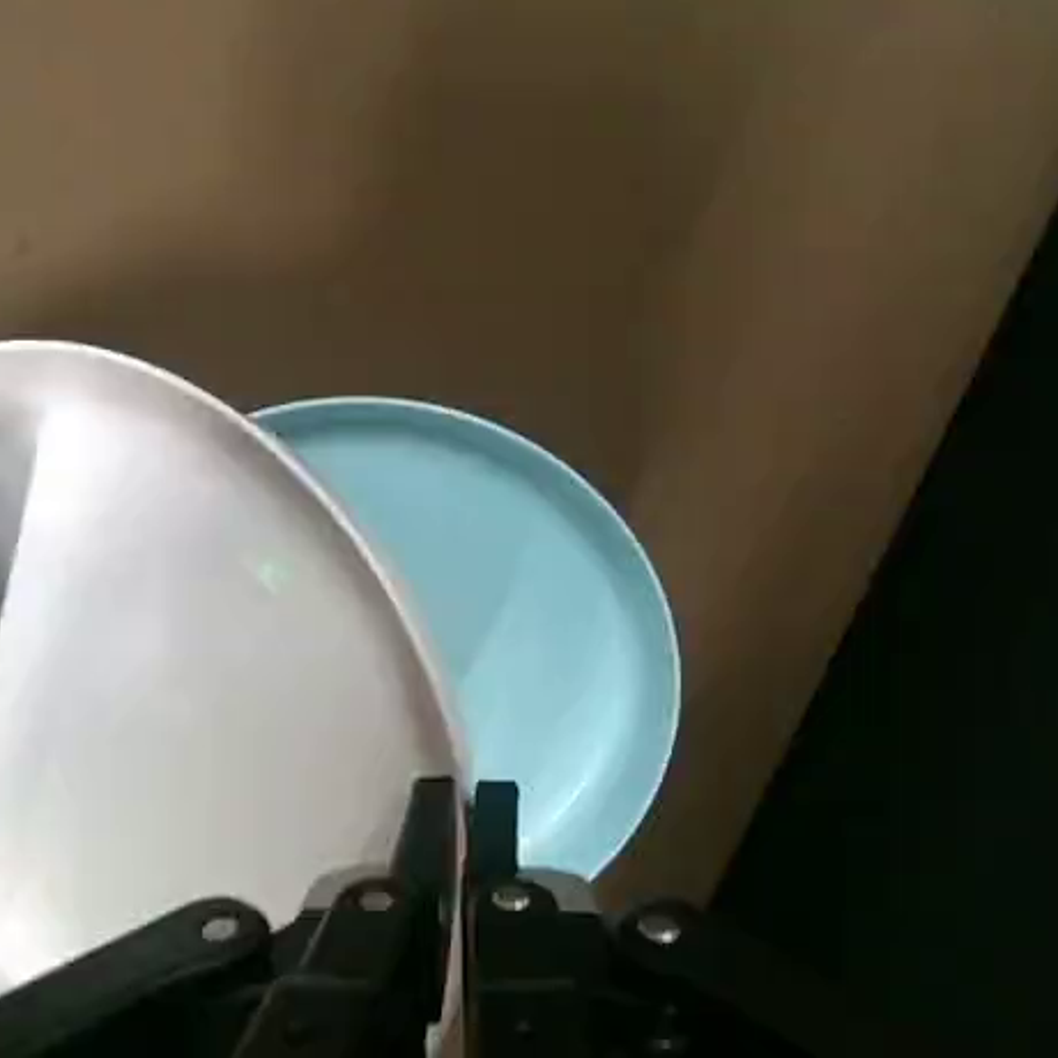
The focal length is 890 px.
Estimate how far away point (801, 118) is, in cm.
39.2
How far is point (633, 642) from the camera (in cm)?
27.4
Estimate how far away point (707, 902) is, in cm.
73.1
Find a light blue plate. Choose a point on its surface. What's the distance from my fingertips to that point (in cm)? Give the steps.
Where the fingertips would meet: at (469, 822), depth: about 15.6 cm
Light blue plate: at (527, 576), depth: about 27.5 cm
Ahead = object depth - fingertip depth = 27.5 - 15.6 = 11.9 cm
Right of the fingertips: about 1.1 cm
Down from the fingertips: about -3.4 cm
Distance = sqrt(ahead^2 + right^2 + down^2) = sqrt(11.9^2 + 1.1^2 + (-3.4)^2) = 12.4 cm
